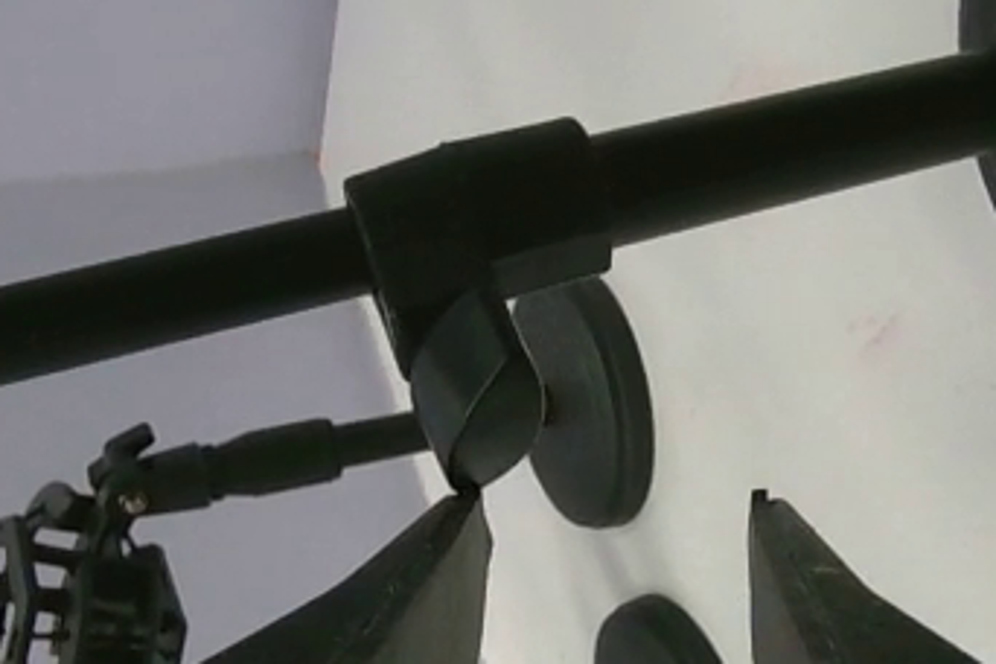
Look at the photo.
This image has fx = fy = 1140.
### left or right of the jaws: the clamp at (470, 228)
My answer: left.

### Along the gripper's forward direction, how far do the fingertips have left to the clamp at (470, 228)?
Around 26 mm to go.

